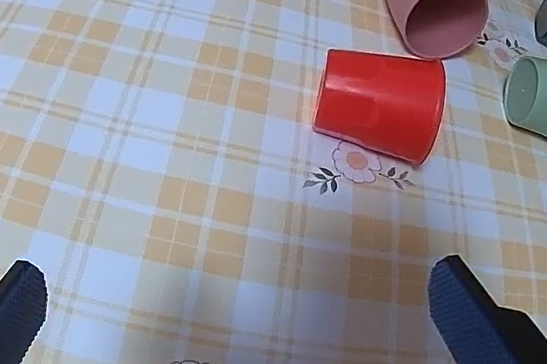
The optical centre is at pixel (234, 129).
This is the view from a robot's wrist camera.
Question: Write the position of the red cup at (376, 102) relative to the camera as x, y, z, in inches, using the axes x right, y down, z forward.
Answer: [3.0, -0.5, 9.8]

